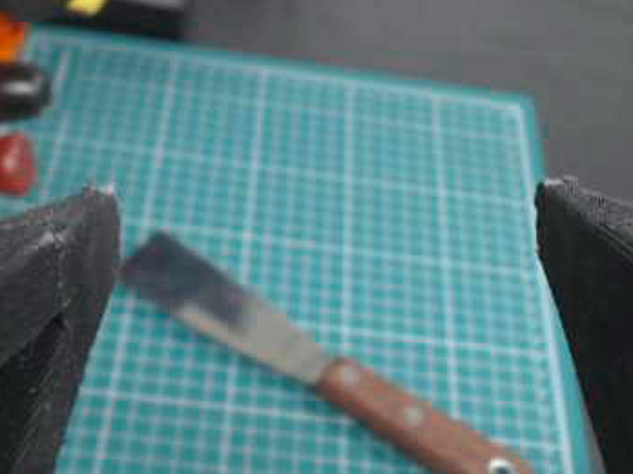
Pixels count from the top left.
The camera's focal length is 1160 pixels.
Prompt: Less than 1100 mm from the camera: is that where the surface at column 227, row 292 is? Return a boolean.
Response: True

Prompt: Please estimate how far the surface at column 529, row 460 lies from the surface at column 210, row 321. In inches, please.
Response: 6.1 in

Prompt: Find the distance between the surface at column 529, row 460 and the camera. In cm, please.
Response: 51.7 cm

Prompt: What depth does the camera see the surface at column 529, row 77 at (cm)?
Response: 77.4 cm

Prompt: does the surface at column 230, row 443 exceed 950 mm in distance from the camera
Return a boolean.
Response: False

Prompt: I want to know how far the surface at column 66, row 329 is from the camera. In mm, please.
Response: 143 mm

